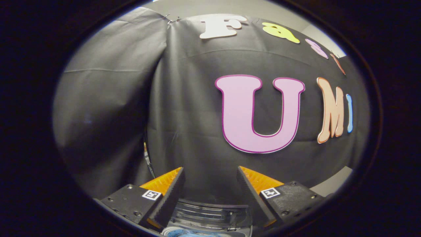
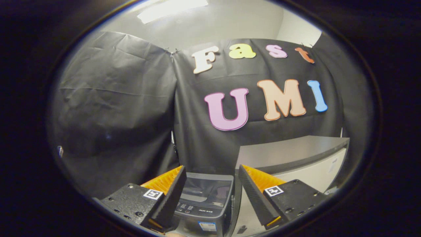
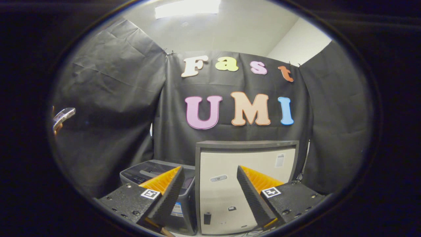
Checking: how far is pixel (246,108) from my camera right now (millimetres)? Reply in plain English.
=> Estimated at 589 millimeters.
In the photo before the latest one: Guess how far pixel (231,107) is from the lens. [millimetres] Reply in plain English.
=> Roughly 637 millimeters.
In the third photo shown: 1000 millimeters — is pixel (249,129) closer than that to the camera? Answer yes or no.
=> Yes.
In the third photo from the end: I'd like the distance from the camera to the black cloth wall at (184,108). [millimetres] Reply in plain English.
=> Close to 364 millimeters.
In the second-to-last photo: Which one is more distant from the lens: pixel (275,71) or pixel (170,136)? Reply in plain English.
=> Farther: pixel (170,136)
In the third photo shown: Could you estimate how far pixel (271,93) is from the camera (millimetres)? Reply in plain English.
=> About 615 millimeters from the camera.
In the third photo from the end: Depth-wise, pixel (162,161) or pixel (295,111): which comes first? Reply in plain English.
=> Pixel (295,111) is in front.
